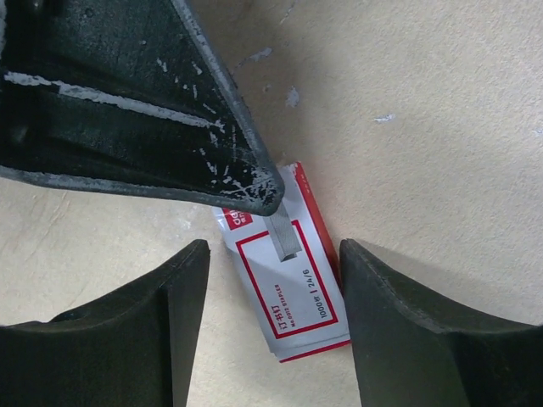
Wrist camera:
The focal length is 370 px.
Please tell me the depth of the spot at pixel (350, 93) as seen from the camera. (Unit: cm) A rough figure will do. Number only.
14
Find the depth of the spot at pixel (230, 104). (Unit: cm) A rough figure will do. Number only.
10
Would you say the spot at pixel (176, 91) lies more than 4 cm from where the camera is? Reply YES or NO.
YES
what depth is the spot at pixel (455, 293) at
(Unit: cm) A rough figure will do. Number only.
14
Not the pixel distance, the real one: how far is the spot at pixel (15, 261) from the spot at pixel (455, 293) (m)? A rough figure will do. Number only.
0.21
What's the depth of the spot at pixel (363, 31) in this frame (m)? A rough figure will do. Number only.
0.14
